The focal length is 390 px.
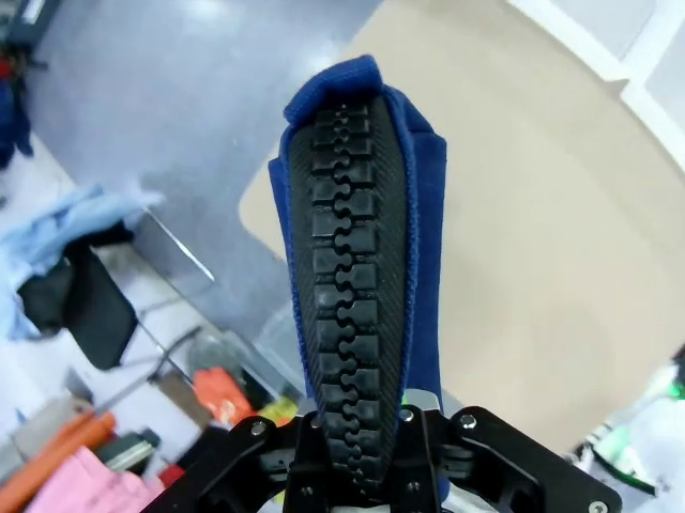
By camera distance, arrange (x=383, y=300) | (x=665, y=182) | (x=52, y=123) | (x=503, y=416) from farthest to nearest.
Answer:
(x=52, y=123)
(x=503, y=416)
(x=665, y=182)
(x=383, y=300)

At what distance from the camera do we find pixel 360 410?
0.082 meters

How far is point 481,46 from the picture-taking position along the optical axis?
1.214 feet

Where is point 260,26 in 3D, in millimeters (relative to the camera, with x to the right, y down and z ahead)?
(-329, -929, 1303)

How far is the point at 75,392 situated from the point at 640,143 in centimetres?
310.5

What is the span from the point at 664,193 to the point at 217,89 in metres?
1.521

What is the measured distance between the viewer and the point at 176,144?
151.1cm

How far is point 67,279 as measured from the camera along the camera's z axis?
4.305 feet

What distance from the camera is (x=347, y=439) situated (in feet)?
0.275

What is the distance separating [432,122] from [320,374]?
1.265ft

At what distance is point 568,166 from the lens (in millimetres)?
382

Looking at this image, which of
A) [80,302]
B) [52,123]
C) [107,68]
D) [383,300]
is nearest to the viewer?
[383,300]

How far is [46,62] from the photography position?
5.262 feet

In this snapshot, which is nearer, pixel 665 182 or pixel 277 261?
pixel 665 182

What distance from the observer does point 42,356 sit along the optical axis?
7.309ft

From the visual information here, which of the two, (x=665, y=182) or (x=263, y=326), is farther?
(x=263, y=326)

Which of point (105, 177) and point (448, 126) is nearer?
point (448, 126)

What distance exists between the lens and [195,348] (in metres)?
1.542

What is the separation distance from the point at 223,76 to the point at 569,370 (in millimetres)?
1524

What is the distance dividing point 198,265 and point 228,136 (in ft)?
1.884

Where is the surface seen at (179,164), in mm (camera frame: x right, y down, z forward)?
(-711, -425, 1531)

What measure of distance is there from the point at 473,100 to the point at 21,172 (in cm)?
269.1

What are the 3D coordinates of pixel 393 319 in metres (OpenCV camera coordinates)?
(0.010, 0.012, 0.082)
